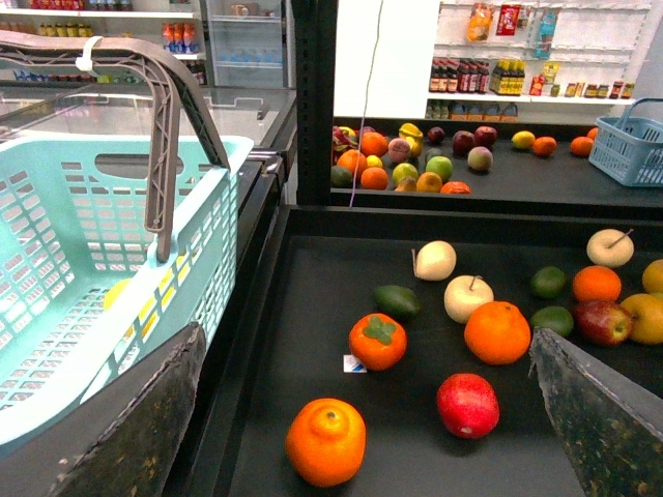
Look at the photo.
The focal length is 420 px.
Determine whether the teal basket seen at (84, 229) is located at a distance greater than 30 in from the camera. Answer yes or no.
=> No.
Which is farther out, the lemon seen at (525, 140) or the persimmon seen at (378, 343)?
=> The lemon.
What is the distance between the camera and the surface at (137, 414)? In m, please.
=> 0.072 m.
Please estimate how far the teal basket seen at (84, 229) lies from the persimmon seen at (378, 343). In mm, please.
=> 428 mm.
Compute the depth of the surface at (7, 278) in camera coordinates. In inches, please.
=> 17.2 in.
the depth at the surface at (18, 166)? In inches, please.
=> 18.1 in.
